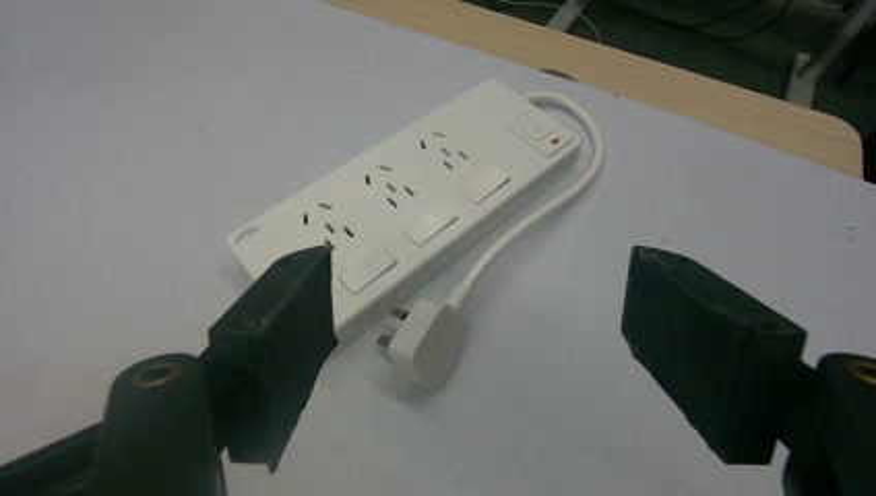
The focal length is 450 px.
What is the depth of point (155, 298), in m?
0.253
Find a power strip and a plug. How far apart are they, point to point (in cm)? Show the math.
Power strip: pixel (405, 207), depth ~ 25.8 cm
Plug: pixel (424, 348), depth ~ 20.7 cm
Difference across the image ~ 7.1 cm
Depth difference = 25.8 - 20.7 = 5.1 cm
Straight-line distance = sqrt(difference across the image**2 + depth difference**2) = sqrt(7.1**2 + 5.1**2) = 8.7 cm
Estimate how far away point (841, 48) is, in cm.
115.7
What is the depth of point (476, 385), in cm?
23.1
